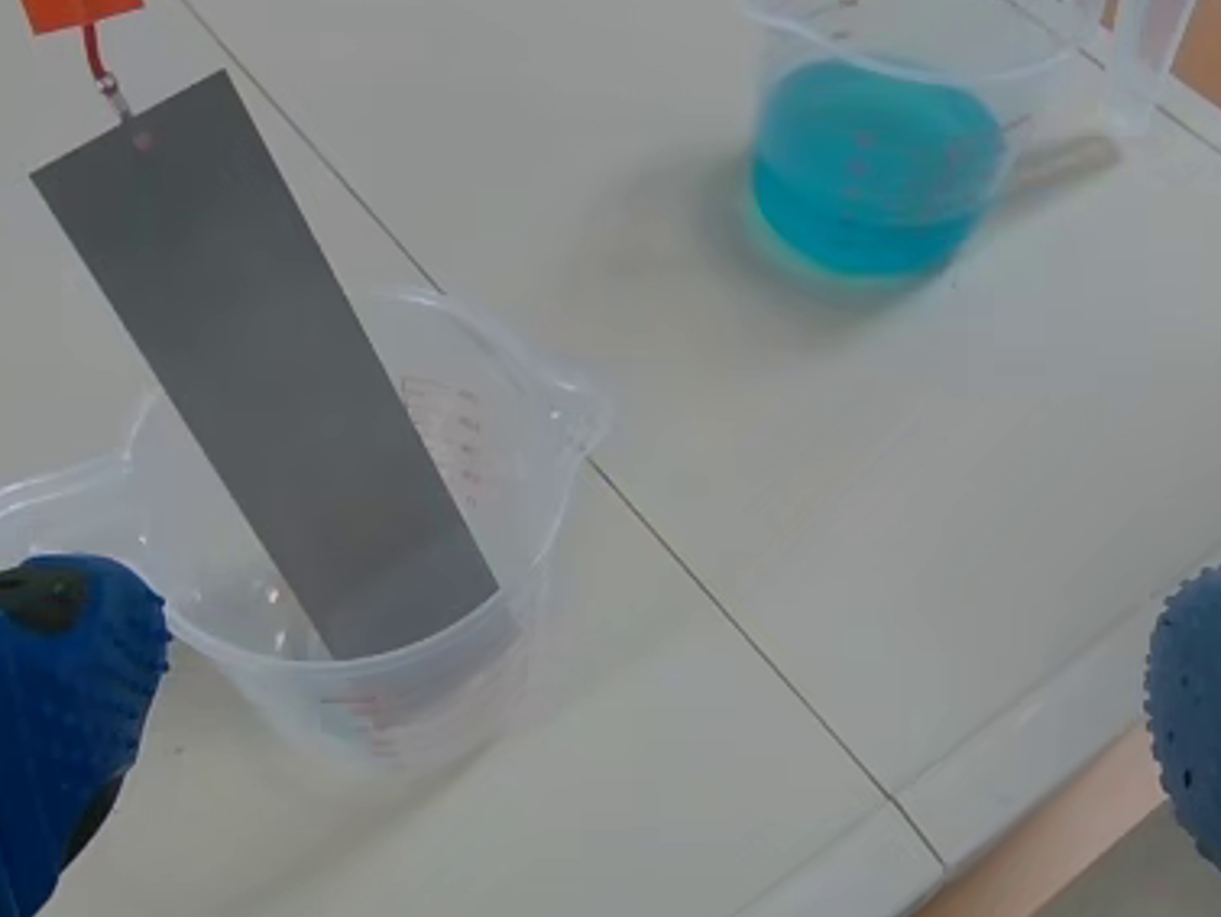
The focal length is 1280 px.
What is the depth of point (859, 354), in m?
0.382
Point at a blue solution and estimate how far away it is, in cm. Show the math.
Location: (876, 170)
Edges: (756, 148), (990, 200)
Span in the image = √((990 − 756)² + (200 − 148)²) = 240 px
Physical span ≈ 7.2 cm
Distance = focal length × physical span ÷ span in the image = 1280 × 7.2 ÷ 240 = 38.4 cm
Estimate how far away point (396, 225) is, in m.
0.406
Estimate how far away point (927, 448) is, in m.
0.365
